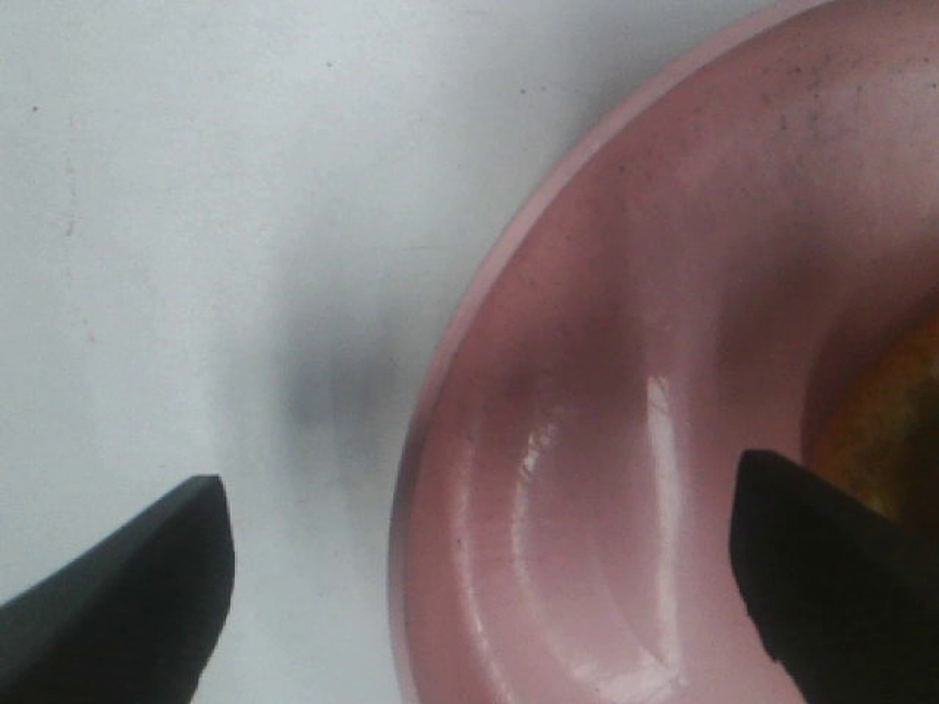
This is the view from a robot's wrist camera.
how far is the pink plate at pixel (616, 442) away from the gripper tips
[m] approx. 0.040 m
